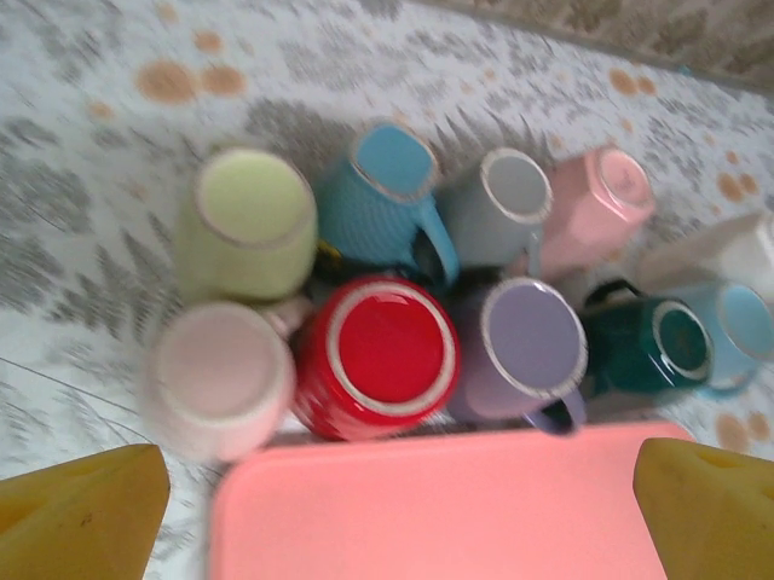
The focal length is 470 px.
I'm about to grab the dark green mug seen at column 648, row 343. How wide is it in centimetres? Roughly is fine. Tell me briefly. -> Maybe 7cm.
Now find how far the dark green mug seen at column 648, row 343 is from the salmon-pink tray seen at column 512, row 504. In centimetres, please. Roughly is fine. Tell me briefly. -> It comes to 14cm.
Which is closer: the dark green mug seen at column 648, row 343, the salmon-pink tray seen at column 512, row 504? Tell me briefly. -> The dark green mug is closer to the camera.
